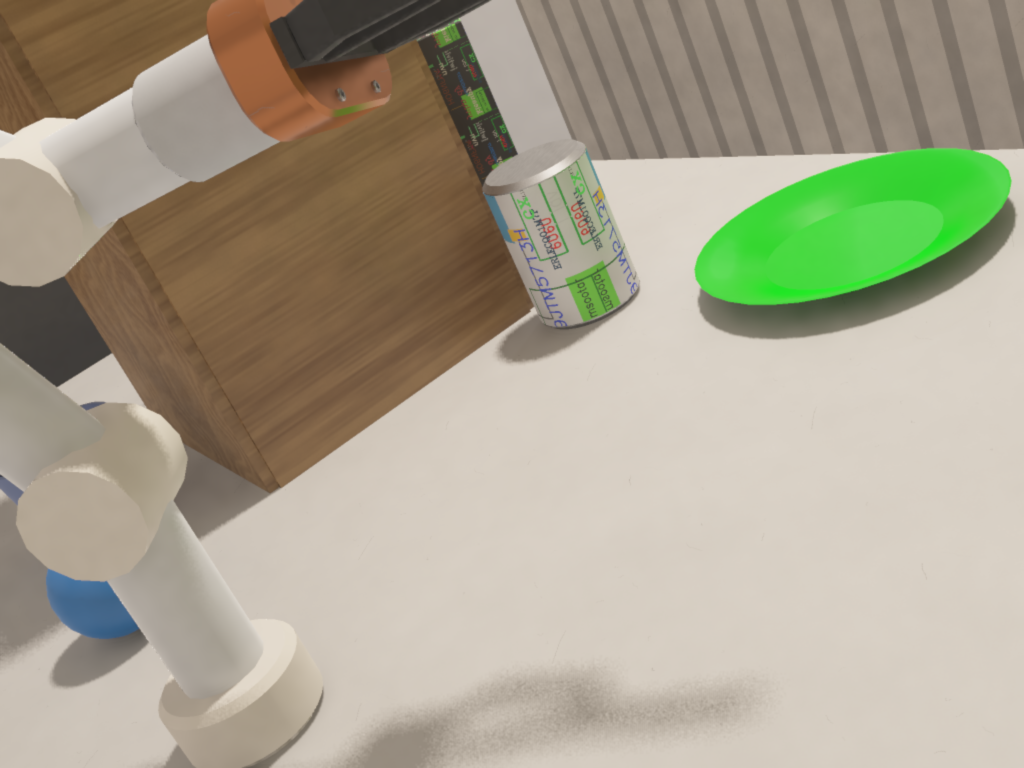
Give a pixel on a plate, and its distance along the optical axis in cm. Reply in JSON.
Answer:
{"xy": [852, 226], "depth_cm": 77.5}

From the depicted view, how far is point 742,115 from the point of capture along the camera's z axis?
1.295 m

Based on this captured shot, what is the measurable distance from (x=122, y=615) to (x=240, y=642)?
0.160 metres

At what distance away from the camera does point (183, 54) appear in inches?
17.94

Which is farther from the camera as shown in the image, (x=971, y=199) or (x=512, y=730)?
(x=971, y=199)

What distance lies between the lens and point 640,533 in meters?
0.584

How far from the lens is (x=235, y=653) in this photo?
1.793 feet

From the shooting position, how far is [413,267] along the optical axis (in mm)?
825

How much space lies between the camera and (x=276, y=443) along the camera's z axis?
31.05 inches

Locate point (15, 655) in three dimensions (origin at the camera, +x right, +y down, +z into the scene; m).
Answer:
(-0.303, 0.166, 0.743)

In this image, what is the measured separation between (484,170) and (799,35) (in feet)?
1.238

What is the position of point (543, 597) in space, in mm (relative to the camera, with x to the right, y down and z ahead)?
(15, 100, 572)

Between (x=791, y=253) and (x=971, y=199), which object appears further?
(x=791, y=253)

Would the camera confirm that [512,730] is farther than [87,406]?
No

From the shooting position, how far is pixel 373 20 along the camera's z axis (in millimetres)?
391

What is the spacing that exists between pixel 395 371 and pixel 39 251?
1.189 feet

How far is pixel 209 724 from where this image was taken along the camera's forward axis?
53.6 cm

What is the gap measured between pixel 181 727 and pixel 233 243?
0.321 meters
